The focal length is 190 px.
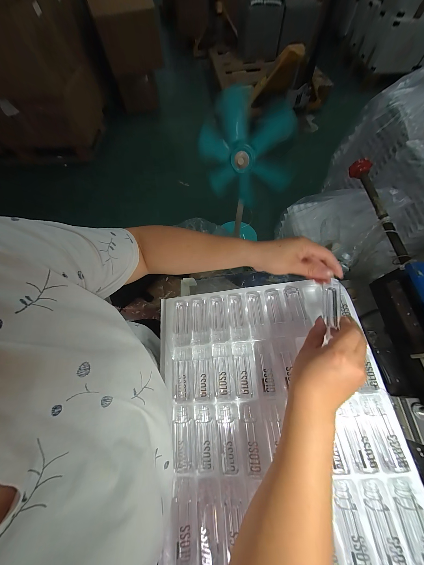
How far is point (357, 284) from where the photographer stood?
0.52 meters

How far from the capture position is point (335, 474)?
0.24 m

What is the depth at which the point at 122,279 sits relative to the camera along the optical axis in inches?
11.39

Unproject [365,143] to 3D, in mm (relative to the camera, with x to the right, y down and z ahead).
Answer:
(742, -673, 910)

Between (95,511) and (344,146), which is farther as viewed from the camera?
(344,146)

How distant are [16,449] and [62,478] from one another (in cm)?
4.2

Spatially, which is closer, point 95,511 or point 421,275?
point 95,511

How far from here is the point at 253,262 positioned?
29.0cm

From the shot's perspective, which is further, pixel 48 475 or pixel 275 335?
pixel 275 335

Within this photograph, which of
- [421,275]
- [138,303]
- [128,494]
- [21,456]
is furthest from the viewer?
[138,303]

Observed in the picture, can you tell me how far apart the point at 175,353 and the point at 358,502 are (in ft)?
0.98

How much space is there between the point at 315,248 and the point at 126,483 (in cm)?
33.2

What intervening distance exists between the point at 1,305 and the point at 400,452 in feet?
1.51

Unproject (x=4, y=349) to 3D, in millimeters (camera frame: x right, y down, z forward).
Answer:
(-151, 49, 137)

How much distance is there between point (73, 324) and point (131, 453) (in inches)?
5.47

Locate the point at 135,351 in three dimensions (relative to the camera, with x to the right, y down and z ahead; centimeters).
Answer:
(-9.2, 8.2, 22.5)

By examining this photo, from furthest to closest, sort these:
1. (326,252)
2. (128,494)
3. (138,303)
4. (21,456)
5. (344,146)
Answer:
(344,146) → (138,303) → (326,252) → (128,494) → (21,456)

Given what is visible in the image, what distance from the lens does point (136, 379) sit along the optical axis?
207mm

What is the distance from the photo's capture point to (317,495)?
0.17 m

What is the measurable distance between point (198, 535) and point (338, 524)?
0.18m

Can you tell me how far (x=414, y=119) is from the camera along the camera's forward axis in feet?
2.53

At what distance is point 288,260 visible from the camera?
26.8 cm

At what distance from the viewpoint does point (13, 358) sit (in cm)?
14.0
